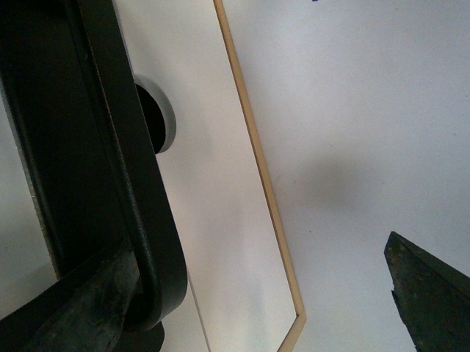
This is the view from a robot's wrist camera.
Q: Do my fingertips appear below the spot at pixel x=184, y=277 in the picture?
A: no
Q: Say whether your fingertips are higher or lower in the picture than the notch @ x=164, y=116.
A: lower
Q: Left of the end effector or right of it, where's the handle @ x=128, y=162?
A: left
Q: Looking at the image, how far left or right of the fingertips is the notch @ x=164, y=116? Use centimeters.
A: 4.8 left
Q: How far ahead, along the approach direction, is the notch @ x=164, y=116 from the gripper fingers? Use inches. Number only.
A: 2.9
